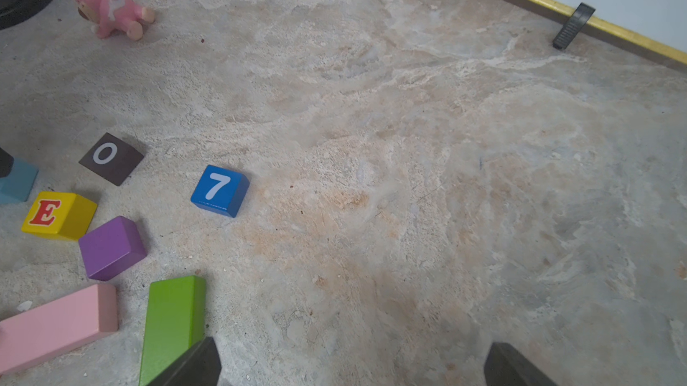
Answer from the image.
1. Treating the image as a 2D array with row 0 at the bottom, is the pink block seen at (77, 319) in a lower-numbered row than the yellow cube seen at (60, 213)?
yes
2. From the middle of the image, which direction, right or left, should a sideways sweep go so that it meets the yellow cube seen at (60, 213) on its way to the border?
left
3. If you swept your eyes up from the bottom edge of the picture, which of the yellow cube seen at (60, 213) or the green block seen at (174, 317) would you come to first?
the green block
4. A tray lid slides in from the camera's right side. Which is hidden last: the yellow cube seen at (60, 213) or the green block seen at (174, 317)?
the yellow cube
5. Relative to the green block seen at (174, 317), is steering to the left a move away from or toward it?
toward
